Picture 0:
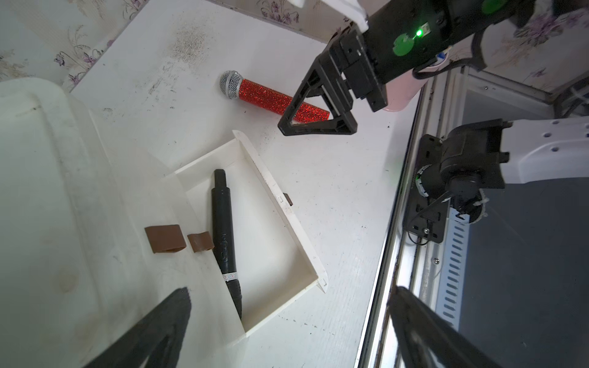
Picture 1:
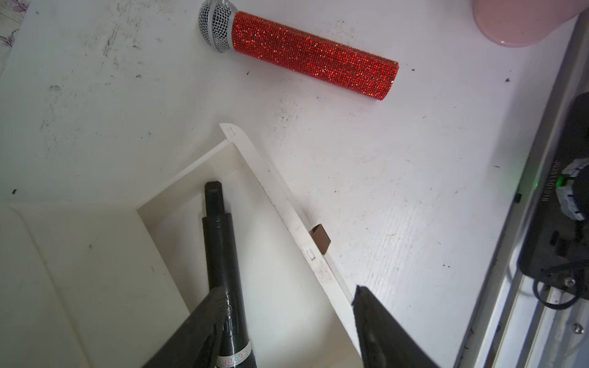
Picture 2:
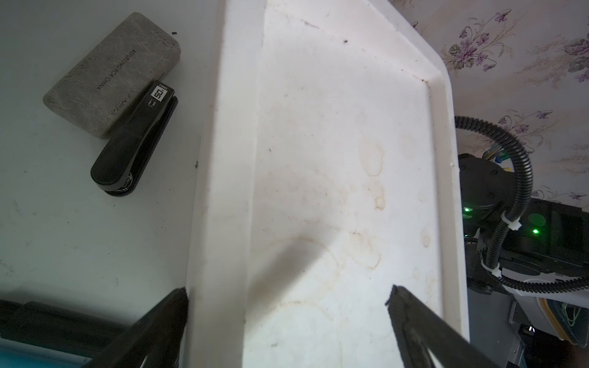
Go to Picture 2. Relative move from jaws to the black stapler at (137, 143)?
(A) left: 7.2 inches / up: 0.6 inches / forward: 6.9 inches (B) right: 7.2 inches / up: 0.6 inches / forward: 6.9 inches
A
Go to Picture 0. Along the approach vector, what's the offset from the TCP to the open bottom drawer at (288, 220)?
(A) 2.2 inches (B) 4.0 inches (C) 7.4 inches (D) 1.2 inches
C
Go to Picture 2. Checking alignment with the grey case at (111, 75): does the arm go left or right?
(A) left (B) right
A
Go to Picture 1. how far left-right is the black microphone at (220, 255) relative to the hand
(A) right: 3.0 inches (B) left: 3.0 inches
B
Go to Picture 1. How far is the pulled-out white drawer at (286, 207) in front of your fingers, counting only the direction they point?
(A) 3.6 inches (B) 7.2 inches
A
